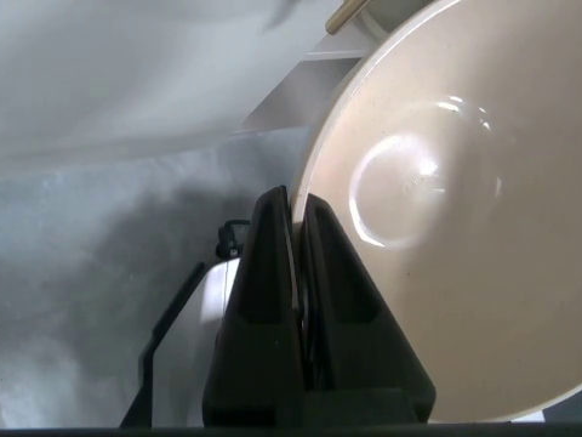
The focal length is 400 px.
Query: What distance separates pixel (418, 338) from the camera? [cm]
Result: 16.7
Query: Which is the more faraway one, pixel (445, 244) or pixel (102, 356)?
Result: pixel (102, 356)
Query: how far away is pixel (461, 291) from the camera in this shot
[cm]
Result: 17.3
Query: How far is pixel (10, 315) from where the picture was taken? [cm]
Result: 60.0
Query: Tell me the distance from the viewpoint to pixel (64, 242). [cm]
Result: 64.0
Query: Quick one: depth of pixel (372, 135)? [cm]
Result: 15.0
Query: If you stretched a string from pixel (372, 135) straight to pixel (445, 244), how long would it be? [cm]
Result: 6.2
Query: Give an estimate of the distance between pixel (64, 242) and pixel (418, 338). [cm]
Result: 64.3
